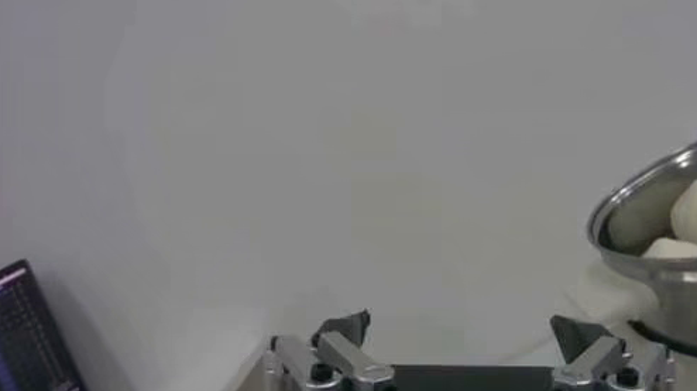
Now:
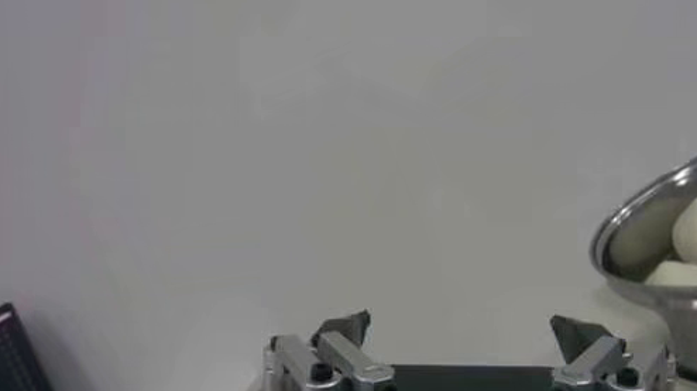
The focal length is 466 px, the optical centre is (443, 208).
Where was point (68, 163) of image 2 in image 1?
[81, 125]
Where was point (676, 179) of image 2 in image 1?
[678, 162]
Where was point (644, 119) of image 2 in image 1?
[650, 103]
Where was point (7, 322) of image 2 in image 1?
[22, 278]
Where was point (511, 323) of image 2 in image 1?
[509, 300]
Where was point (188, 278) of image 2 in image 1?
[196, 243]
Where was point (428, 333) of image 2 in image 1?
[427, 306]
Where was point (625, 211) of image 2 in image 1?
[625, 190]
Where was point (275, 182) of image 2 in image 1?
[283, 152]
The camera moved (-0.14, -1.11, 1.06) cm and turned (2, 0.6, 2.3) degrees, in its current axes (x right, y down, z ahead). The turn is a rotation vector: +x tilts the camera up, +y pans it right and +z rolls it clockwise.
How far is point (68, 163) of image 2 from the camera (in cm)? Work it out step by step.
In image 1: (81, 125)
Lens distortion: small
Without the rotation = (81, 125) rotated by (-2, -0.6, -2.3) degrees = (72, 156)
Disparity in y = 156 − 163 = -7 px, too small to triangulate
Depth by eye ≈ 62.2 cm
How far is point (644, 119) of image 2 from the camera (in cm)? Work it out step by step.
In image 1: (650, 103)
Lens distortion: small
Without the rotation = (650, 103) rotated by (-2, -0.6, -2.3) degrees = (639, 112)
Disparity in y = 112 − 119 = -7 px, too small to triangulate
Depth by eye ≈ 65.3 cm
